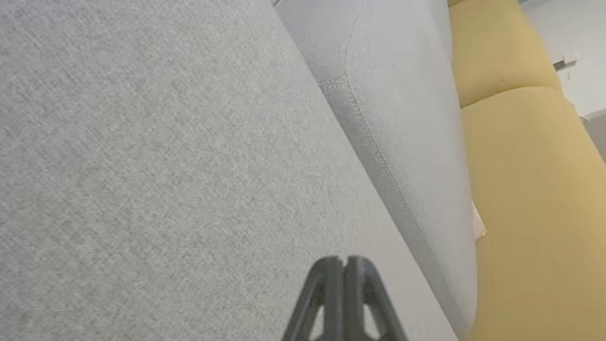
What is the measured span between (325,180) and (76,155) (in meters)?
0.20

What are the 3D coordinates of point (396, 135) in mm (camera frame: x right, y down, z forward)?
(132, -48, 734)

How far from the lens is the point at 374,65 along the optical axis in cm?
75.4

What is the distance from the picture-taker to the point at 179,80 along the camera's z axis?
0.825 ft

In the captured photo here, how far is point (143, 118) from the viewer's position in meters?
0.22

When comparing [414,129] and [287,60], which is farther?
[414,129]

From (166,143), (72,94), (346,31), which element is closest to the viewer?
(72,94)

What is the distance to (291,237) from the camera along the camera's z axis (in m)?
0.28

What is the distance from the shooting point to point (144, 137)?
21.6 cm

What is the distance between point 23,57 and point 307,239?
0.560 ft

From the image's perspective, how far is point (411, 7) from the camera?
3.935 feet

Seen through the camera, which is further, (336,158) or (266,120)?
(336,158)

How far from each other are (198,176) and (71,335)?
0.09m

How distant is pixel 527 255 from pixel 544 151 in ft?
1.29

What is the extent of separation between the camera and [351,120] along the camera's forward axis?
2.232ft

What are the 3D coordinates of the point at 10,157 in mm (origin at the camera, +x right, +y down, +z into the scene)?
(-89, -4, 164)

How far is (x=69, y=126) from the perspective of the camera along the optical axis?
0.19m

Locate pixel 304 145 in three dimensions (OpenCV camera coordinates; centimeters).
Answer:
(0.1, -1.6, 34.8)

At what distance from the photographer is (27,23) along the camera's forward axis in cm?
18.9

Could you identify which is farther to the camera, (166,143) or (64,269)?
(166,143)

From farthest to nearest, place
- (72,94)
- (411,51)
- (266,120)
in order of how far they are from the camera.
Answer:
(411,51), (266,120), (72,94)

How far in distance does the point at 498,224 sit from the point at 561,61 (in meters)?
1.58

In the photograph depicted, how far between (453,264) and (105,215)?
717mm
